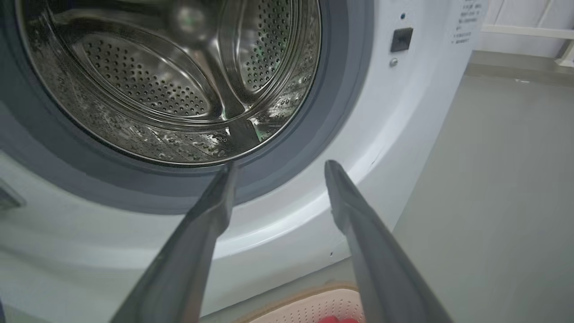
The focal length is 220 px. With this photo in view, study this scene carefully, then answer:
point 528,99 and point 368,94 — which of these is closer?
point 368,94

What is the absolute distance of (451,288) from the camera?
1.531 ft

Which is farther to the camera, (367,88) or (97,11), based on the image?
(97,11)

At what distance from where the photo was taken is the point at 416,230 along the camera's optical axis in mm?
573

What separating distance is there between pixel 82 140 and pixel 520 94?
155.7 cm

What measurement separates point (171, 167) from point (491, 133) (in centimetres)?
107.9

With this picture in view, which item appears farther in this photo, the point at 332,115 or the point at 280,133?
the point at 280,133

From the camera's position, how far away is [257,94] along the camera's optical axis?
0.622 meters

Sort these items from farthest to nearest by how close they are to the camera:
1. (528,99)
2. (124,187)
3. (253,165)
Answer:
(528,99) → (253,165) → (124,187)

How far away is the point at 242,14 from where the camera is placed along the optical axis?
498mm

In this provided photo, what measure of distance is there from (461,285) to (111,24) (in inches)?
36.01

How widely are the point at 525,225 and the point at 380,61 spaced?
2.181 ft

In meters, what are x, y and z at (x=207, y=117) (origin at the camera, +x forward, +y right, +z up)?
(0.620, -0.217, 0.107)

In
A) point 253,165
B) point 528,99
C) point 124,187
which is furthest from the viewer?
point 528,99

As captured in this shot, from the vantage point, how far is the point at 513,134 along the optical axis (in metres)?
0.801

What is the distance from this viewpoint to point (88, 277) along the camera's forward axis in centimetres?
26.6

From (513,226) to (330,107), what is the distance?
65.3 centimetres

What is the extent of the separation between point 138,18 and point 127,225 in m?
0.412

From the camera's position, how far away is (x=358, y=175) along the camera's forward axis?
0.327 m

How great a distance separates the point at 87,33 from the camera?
0.427m

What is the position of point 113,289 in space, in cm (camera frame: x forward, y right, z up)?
(29.6, -23.6, -18.3)

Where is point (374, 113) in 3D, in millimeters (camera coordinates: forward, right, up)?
(284, 114, 55)

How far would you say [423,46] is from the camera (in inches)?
9.36
